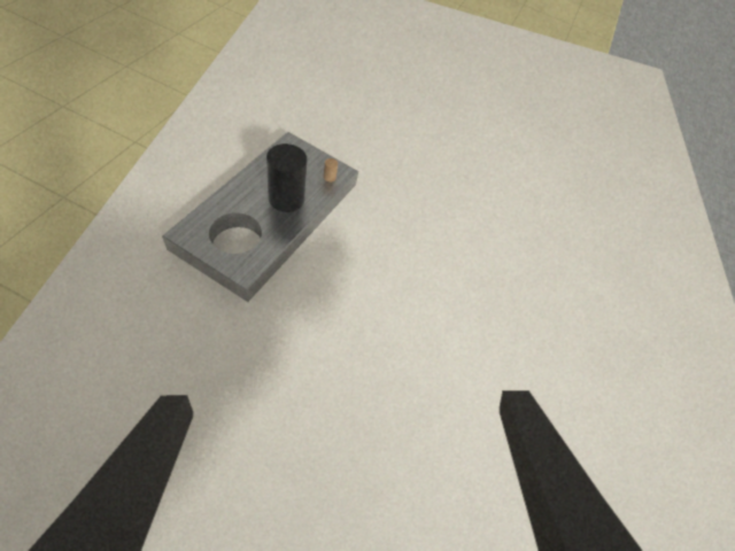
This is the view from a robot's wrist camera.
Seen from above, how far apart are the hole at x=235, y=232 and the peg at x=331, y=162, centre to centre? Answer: 6.7 centimeters
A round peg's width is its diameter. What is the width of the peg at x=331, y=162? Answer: 0.8 centimeters
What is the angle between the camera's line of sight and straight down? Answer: 33°
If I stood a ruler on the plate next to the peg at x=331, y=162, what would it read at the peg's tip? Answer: 1.1 centimeters
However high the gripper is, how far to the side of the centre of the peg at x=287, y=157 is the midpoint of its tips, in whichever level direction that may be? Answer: 13.5 centimeters
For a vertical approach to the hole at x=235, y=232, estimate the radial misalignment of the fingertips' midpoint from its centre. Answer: 11.7 centimeters
